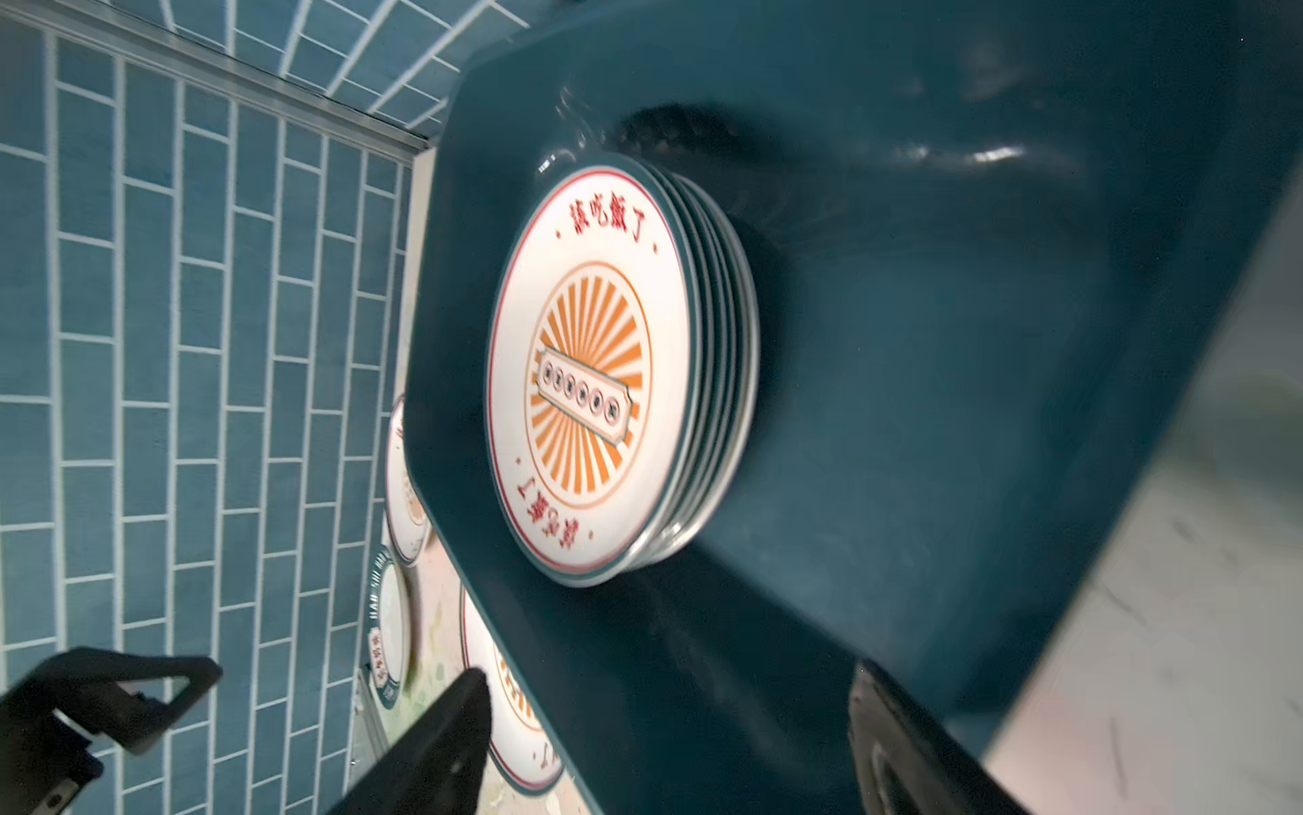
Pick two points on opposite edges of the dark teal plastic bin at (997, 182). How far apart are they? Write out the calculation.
True size ~ 37.9 cm
Edge pixels: (406, 406), (1173, 406)
Size in the image = 1173 - 406 = 767 px
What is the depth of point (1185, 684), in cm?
11.0
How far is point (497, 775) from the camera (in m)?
0.37
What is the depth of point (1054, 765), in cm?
12.8
